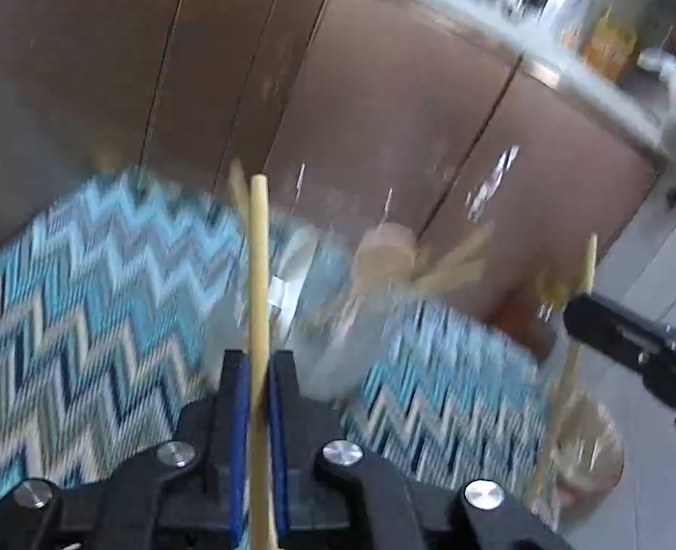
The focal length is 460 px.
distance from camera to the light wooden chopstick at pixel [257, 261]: 12.8 centimeters
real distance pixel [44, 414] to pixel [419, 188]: 99.0 centimeters
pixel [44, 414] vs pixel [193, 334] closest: pixel [44, 414]
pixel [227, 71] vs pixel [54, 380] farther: pixel [227, 71]
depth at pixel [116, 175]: 48.0 centimeters
